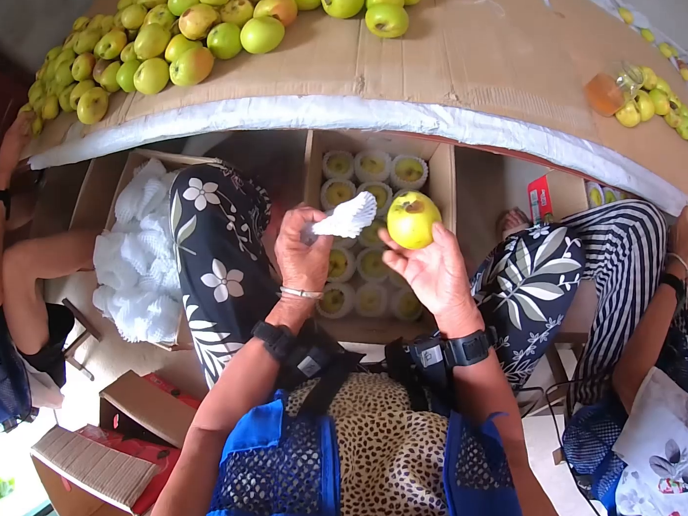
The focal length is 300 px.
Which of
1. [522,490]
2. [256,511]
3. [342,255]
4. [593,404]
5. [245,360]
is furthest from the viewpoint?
[342,255]

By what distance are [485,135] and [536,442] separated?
0.988 metres

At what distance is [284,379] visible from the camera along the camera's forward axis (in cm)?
33.6

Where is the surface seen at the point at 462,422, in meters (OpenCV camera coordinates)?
(0.114, 0.159, 0.244)

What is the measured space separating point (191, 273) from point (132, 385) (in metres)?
0.582

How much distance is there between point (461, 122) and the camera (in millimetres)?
349

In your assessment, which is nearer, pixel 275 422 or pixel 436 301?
pixel 275 422

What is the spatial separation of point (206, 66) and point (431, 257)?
0.410 metres

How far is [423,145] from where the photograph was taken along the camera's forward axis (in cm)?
61.0

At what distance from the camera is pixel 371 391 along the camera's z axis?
322 millimetres

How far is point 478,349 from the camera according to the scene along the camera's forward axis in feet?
1.004

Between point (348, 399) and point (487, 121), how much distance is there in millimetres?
393

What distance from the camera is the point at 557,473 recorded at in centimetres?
66.2

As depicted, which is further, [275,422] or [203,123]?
[203,123]

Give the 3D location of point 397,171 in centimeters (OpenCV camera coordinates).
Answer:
(12.0, -19.7, 65.4)

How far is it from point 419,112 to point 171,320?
556mm

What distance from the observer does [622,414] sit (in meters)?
0.283

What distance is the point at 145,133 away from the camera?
373mm

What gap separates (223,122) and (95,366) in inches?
39.19

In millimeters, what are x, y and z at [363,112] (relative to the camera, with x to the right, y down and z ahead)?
(24, -189, 361)

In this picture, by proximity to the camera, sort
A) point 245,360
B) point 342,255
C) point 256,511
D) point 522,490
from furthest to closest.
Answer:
point 342,255
point 245,360
point 522,490
point 256,511

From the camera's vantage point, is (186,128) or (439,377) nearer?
(439,377)

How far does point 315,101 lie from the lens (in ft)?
1.187
